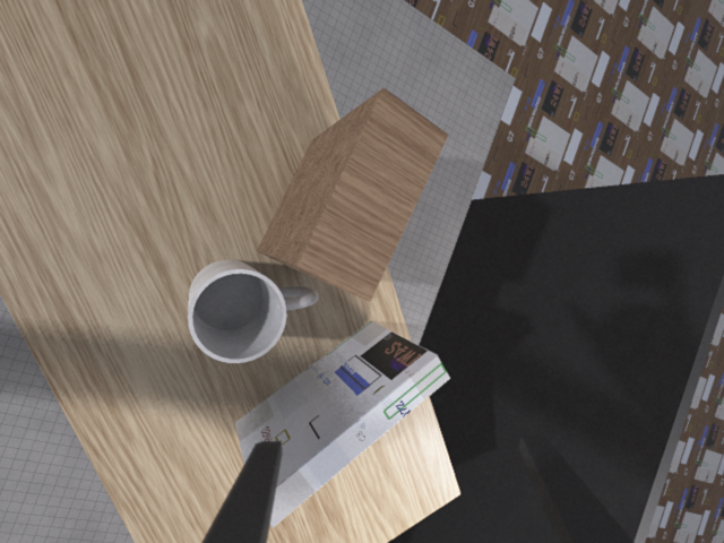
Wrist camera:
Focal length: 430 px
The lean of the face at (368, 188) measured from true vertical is 90 deg.
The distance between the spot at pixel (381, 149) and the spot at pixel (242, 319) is 22.7 cm.
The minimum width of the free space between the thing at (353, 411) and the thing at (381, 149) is 8.3 cm.
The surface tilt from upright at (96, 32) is 90 deg.
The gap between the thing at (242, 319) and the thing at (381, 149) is 0.9 cm.
